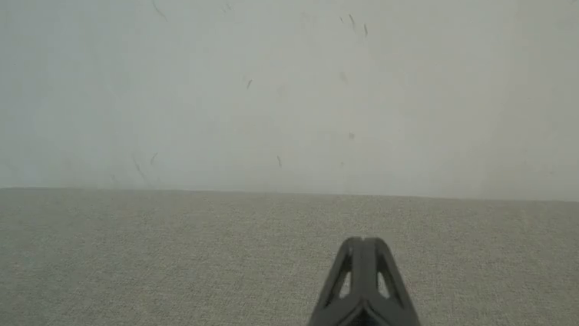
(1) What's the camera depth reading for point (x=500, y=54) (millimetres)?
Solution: Looking through the camera, point (x=500, y=54) is about 493 mm away.
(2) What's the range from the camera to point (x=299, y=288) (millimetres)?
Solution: Seen from the camera, point (x=299, y=288) lies at a depth of 315 mm.
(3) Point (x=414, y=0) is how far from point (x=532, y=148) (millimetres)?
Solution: Measured point to point, point (x=532, y=148) and point (x=414, y=0) are 280 mm apart.
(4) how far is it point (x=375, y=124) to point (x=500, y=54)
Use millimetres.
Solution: The straight-line distance between point (x=375, y=124) and point (x=500, y=54) is 203 mm.
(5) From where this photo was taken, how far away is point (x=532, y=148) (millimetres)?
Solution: Point (x=532, y=148) sits 525 mm from the camera.
